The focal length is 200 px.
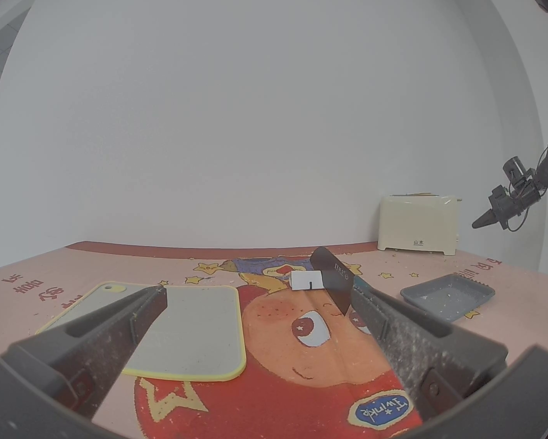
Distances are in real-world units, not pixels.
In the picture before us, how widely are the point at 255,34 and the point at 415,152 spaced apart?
2.317 ft

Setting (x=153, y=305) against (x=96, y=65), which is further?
(x=96, y=65)

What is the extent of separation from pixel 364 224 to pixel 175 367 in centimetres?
64.3

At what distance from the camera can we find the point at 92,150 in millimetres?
491

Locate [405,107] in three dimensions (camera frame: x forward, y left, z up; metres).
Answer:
(0.621, -0.508, 0.400)

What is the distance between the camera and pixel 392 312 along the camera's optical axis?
7.5 centimetres

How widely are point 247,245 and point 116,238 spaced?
0.440 meters

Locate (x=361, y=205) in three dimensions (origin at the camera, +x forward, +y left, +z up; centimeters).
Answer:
(64.5, -28.9, 4.0)

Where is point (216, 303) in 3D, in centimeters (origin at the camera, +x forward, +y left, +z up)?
(29.5, 8.6, -13.2)

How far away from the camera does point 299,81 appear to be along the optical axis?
1.846ft

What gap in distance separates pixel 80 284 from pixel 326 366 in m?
0.422

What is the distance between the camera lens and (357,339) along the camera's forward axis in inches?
8.79

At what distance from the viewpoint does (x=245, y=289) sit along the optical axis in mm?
356

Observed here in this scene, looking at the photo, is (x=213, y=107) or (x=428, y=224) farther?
(x=213, y=107)

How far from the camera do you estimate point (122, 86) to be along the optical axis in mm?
467

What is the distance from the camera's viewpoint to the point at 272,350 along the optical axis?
0.693 feet

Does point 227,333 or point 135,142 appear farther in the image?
point 135,142

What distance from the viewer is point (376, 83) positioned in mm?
594

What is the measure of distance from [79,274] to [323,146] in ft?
2.390

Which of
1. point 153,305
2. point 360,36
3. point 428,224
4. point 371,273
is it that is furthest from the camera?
point 360,36

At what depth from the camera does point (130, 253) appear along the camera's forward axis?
476 millimetres

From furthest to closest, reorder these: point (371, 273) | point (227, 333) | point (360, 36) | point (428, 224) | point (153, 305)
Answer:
point (360, 36) → point (428, 224) → point (371, 273) → point (227, 333) → point (153, 305)

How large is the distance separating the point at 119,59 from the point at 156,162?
0.423 m
